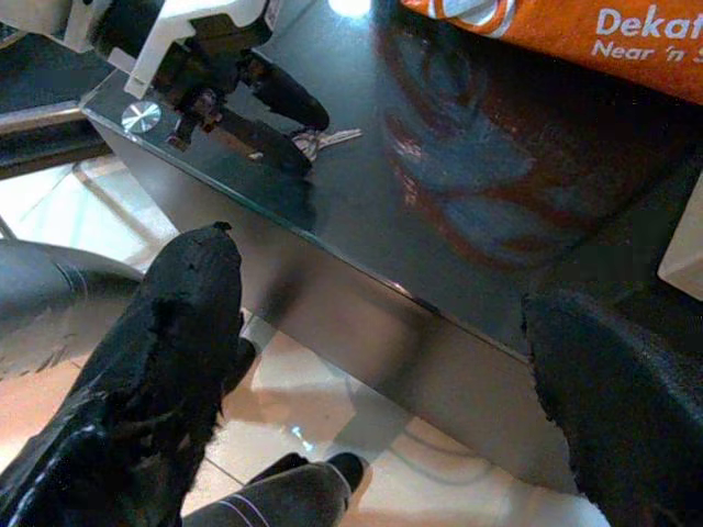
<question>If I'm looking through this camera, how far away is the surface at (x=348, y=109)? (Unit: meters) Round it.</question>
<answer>0.32 m</answer>
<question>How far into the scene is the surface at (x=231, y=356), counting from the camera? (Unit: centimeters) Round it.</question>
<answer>9 cm</answer>
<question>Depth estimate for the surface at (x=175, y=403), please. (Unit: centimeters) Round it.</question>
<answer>7 cm</answer>
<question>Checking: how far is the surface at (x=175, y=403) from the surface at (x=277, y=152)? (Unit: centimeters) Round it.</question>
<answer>24 cm</answer>
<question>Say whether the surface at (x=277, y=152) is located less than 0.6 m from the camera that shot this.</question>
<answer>yes</answer>
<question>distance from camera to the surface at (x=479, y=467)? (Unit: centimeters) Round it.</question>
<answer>69 cm</answer>
